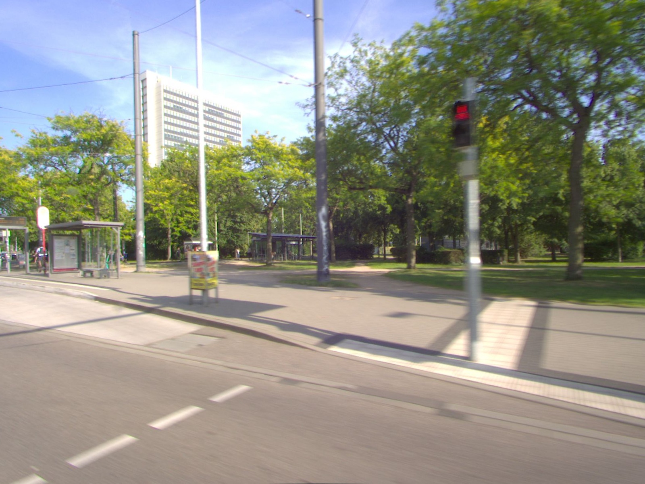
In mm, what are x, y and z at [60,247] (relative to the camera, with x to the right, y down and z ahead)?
(-13060, 234, 19534)

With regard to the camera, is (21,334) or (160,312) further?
(160,312)

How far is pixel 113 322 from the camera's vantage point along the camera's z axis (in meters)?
8.23

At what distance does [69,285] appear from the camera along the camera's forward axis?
14410 millimetres

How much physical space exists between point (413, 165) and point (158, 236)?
1987 inches

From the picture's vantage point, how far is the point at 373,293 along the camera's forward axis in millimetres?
11884

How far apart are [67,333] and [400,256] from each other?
114 ft

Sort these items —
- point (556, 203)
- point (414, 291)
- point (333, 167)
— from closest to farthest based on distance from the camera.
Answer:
point (414, 291), point (333, 167), point (556, 203)

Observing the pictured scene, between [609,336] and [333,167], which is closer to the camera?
[609,336]

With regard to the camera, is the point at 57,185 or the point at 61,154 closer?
the point at 61,154

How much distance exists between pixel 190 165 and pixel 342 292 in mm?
25970

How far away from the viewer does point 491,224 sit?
111 ft

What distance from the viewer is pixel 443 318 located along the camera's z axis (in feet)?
25.3

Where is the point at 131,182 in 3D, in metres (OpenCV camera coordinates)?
(-13.57, -4.03, 27.92)

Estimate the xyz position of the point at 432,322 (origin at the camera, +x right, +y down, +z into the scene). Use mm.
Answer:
(2040, 1442, 7362)

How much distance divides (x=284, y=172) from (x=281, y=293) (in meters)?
20.8

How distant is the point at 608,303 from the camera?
8955 mm

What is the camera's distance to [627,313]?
25.3ft

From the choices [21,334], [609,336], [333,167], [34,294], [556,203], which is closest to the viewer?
[609,336]

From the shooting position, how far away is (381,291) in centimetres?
1219

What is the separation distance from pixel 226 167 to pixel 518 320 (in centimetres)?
2780

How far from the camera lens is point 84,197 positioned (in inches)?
1143

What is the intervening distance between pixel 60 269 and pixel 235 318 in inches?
645
